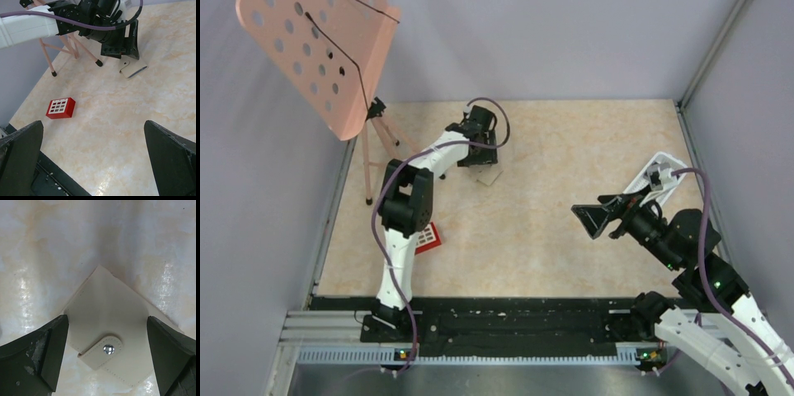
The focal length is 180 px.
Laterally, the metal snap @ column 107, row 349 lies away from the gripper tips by 0.001 m to the right.
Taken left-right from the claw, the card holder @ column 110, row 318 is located 0.004 m to the right.
